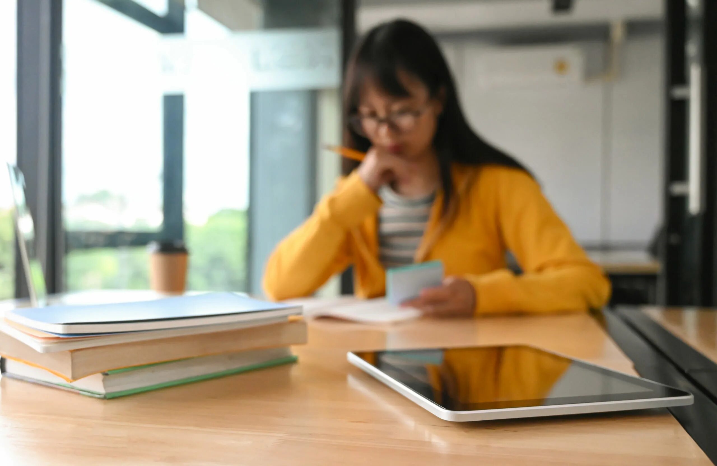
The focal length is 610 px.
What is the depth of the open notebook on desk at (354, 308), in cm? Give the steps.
Edge pixels: (290, 303), (419, 310)
Physical span: about 21.5 cm
Span in pixels = sqrt((419 - 290)^2 + (310 - 303)^2) = 129 px
Distance = focal length * physical span / span in pixels = 610 * 21.5 / 129 = 101.7 cm
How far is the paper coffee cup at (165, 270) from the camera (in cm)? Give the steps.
Edge pixels: (168, 239), (168, 293)
Physical span: about 11.8 cm
Span in pixels = 293 - 239 = 54 px
Distance = focal length * physical span / span in pixels = 610 * 11.8 / 54 = 133.3 cm
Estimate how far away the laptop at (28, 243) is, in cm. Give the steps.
Edge pixels: (11, 164), (40, 306)
Physical span: about 21.9 cm
Span in pixels = sqrt((40 - 11)^2 + (306 - 164)^2) = 145 px
Distance = focal length * physical span / span in pixels = 610 * 21.9 / 145 = 92.1 cm
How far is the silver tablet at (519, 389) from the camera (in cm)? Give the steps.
Edge pixels: (348, 352), (691, 402)
Physical span: about 27.9 cm
Span in pixels = sqrt((691 - 348)^2 + (402 - 352)^2) = 347 px
Distance = focal length * physical span / span in pixels = 610 * 27.9 / 347 = 49.0 cm
